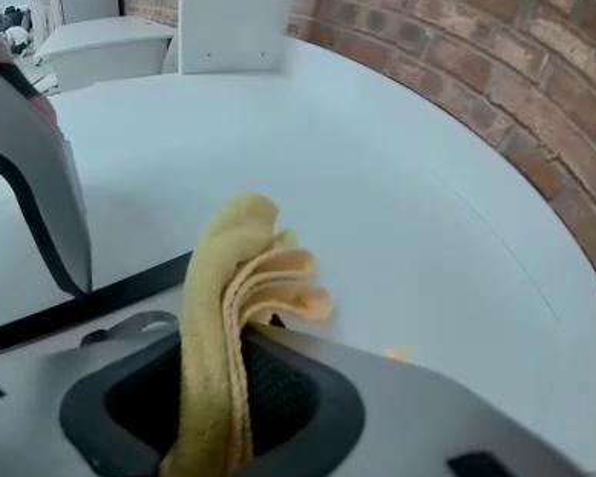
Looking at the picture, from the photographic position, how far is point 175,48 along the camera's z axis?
565mm

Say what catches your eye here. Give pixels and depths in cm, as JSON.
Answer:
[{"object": "yellow cloth", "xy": [230, 264], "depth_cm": 10.4}]

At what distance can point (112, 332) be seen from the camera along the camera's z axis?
9.1 centimetres

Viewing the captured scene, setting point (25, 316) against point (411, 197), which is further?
point (411, 197)

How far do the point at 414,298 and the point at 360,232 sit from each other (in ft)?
0.221

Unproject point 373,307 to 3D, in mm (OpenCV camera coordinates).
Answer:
(53, 47, 166)

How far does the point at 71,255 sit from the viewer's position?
70mm

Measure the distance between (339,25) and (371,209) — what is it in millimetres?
430

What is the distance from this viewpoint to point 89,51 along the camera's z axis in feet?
1.375

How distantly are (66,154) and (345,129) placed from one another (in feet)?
1.133

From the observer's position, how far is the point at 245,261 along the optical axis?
10.9 cm

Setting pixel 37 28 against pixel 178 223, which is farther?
pixel 37 28

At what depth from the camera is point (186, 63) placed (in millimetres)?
305

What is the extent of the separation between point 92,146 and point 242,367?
237 millimetres

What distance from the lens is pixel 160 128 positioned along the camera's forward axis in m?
0.203

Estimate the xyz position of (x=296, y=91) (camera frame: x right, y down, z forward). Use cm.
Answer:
(1.1, -27.0, 38.7)

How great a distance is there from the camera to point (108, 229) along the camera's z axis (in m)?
0.122

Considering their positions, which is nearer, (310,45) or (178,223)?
(178,223)
